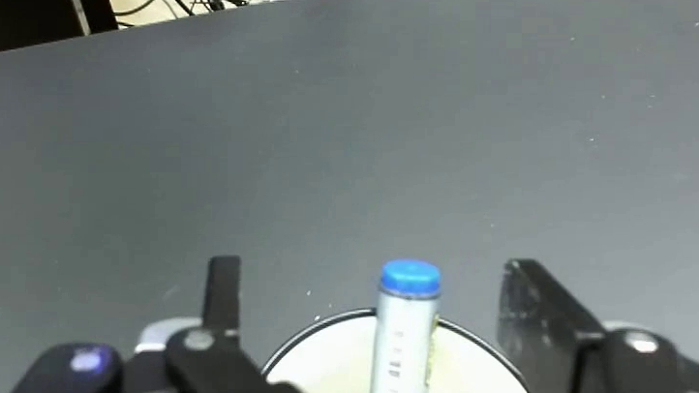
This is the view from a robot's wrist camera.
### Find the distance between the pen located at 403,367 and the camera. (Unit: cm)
Maybe 18.6 cm.

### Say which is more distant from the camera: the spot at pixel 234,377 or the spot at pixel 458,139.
The spot at pixel 458,139 lies farther out.

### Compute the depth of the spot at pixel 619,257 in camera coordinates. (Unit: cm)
The depth is 35.1 cm.

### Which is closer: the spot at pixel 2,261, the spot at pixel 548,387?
The spot at pixel 548,387, I think.

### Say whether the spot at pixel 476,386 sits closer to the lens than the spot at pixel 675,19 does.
Yep.

